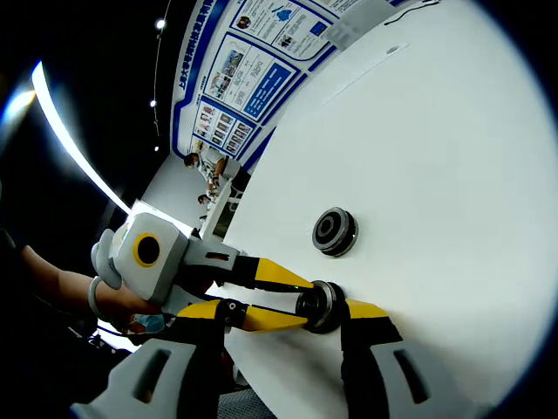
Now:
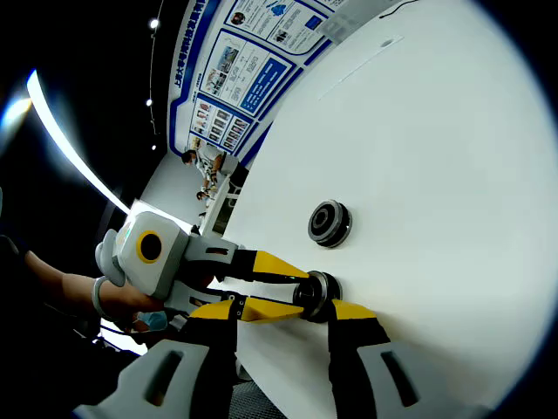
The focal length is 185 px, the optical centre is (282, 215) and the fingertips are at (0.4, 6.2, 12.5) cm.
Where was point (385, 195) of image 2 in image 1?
[393, 204]
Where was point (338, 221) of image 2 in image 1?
[344, 229]
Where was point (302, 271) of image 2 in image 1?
[305, 281]
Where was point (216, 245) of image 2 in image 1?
[216, 250]
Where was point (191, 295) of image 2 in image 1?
[189, 301]
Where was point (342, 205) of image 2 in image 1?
[348, 213]
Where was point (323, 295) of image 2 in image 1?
[328, 306]
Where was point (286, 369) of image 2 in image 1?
[286, 379]
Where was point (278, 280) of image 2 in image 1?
[281, 289]
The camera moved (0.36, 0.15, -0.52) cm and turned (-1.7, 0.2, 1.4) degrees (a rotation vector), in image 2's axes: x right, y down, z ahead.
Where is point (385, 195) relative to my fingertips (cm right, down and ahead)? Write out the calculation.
Match in image 1: (393, 204)
Lens distortion: too large to triangulate
Estimated depth: about 13.6 cm
Right of the camera: about 8.6 cm
Down from the camera: about -1.6 cm
Offset = (right, down, depth) - fingertips = (8.6, -1.6, 13.6) - (0.4, 6.2, 12.5) = (8.2, -7.8, 1.1) cm
Would the fingertips close on that exact spot? no
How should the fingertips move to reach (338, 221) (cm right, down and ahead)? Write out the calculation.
Match in image 1: (344, 229)
Lens distortion: small
With the camera's turn undone = (344, 229) rotated by (1.7, -0.2, -1.4) degrees = (343, 222)
Disparity in x = 343 - 338 = 5 px, too small to triangulate
Estimated depth: about 15.0 cm
Right of the camera: about 4.7 cm
Down from the camera: about 0.5 cm
Offset = (right, down, depth) - fingertips = (4.7, 0.5, 15.0) - (0.4, 6.2, 12.5) = (4.3, -5.7, 2.5) cm
Would the fingertips close on that exact spot? no
